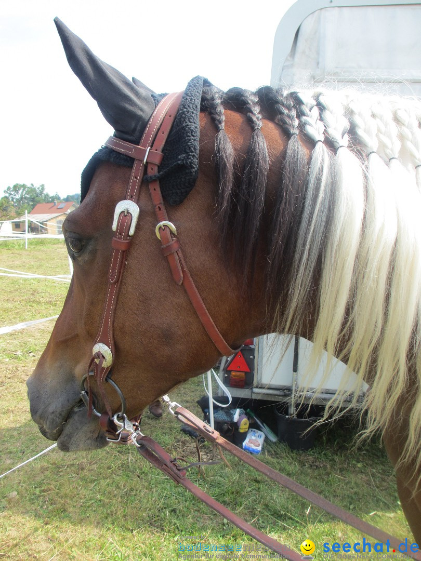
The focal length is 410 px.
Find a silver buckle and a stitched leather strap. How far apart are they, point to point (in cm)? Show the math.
Silver buckle: at (126, 209), depth: about 65.6 cm
Stitched leather strap: at (124, 237), depth: about 65.8 cm
Gap in the image plane: about 4.5 cm
Depth gap = 65.8 - 65.6 = 0.2 cm
Straight-line distance = sqrt(gap in the image plane^2 + depth gap^2) = sqrt(4.5^2 + 0.2^2) = 4.5 cm
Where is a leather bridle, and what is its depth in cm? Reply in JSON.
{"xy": [124, 242], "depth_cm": 66.0}
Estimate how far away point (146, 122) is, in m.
0.670
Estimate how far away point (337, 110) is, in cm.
67.1
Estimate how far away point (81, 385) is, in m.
0.778
